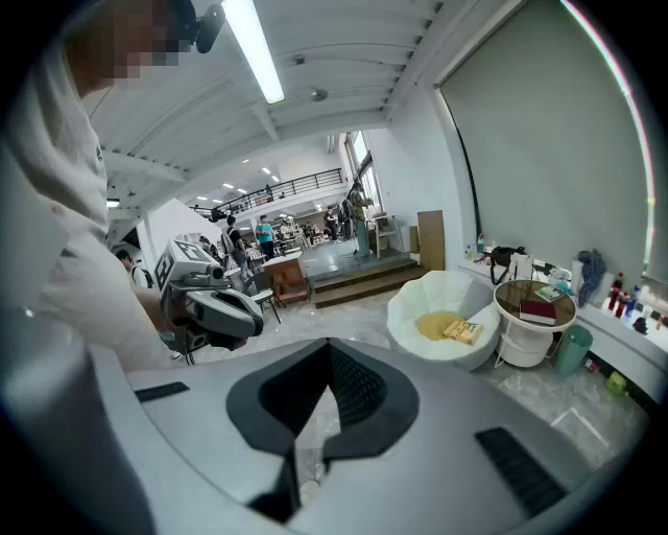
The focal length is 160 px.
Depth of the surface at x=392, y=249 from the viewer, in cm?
approx. 341.1 cm

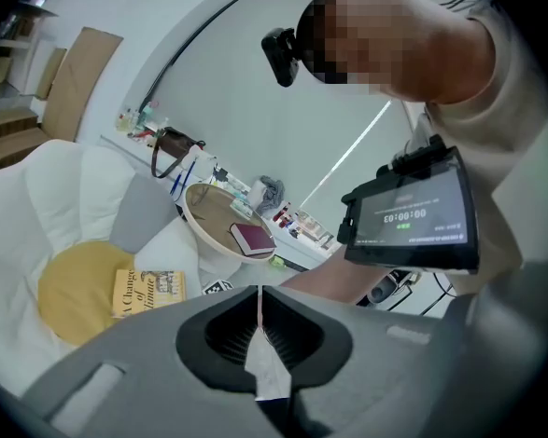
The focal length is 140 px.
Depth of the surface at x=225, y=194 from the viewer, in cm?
approx. 90.2 cm

